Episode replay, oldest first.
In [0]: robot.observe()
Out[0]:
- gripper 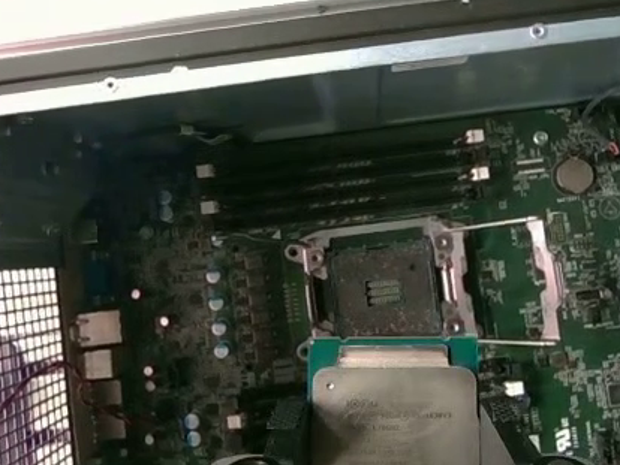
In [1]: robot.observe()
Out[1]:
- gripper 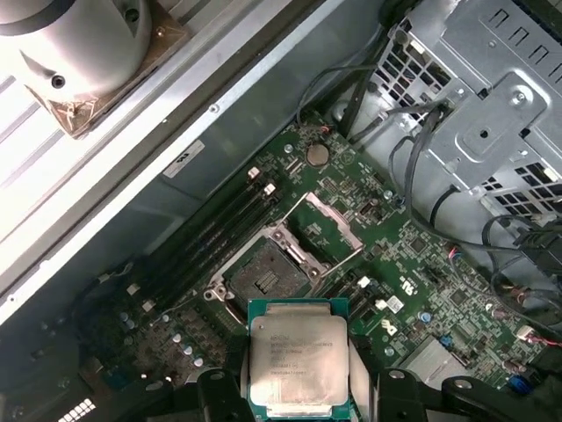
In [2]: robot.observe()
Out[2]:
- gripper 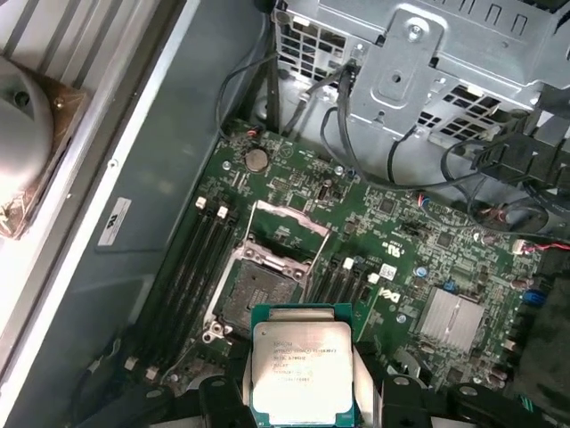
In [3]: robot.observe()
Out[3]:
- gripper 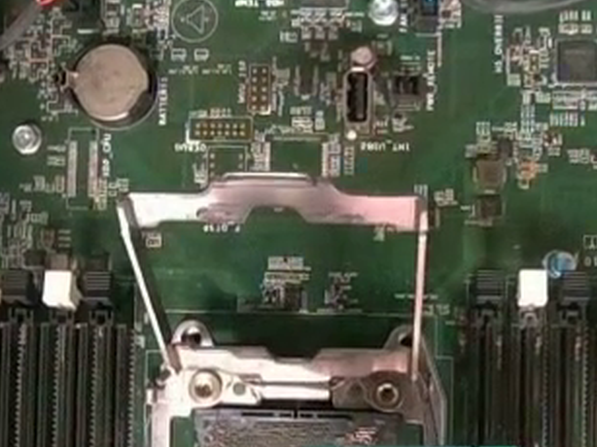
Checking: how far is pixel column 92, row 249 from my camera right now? roughly 0.209 m
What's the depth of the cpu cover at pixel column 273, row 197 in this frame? roughly 0.204 m
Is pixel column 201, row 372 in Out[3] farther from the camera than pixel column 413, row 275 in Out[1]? no
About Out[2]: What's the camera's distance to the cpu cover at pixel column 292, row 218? roughly 0.315 m
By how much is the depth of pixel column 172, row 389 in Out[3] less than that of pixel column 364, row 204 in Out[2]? 0.116 m
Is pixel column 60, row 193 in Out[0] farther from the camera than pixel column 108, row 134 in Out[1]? no
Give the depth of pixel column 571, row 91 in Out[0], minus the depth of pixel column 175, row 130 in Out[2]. 0.059 m
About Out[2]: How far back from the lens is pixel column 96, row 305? roughly 0.233 m
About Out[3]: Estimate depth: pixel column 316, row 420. roughly 0.194 m
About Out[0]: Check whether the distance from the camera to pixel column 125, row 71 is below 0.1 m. no
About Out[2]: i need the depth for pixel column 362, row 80 roughly 0.239 m
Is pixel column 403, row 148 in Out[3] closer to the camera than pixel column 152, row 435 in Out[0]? yes
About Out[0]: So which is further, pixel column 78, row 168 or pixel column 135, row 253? pixel column 135, row 253
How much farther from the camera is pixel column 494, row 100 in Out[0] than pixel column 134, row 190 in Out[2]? 0.087 m
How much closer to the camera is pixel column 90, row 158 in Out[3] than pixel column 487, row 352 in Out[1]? 0.097 m
